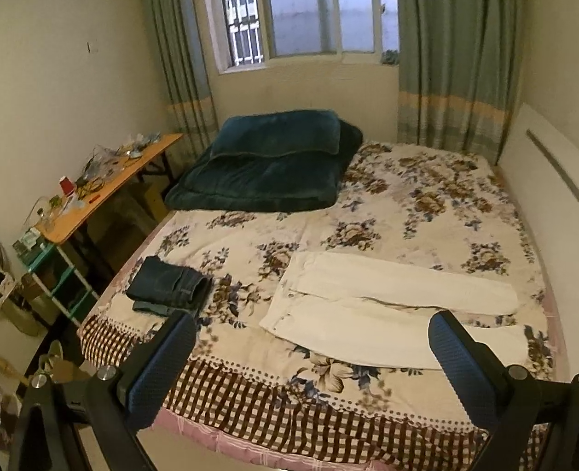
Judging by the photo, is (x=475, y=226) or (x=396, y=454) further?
(x=475, y=226)

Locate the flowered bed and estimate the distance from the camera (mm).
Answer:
(425, 211), 1189 mm

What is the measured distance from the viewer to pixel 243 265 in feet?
3.641

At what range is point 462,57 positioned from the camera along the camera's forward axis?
4.223 feet

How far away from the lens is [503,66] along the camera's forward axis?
1.150 m

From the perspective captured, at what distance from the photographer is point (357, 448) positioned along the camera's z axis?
54.9 cm

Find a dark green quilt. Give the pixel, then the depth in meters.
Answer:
[268, 165], 1.370 meters

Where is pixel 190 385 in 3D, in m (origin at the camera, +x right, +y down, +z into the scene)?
(-0.311, 0.460, 0.752)

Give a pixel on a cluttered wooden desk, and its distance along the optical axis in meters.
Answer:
(112, 188), 1.419 meters

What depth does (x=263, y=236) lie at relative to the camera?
122.2 centimetres

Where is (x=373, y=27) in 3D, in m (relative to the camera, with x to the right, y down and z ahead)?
(0.561, -1.453, 1.527)

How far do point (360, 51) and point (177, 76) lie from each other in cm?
148.2

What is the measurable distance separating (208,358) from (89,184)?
1.438 meters

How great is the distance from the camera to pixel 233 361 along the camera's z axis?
807mm

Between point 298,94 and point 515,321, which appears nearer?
point 515,321

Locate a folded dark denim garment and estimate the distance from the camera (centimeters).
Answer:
(169, 287), 96.2 centimeters

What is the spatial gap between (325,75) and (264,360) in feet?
6.032

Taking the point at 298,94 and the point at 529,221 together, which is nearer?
the point at 529,221

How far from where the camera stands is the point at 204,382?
758 mm

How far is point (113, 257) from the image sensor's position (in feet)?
5.608

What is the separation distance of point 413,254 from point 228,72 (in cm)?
196.5
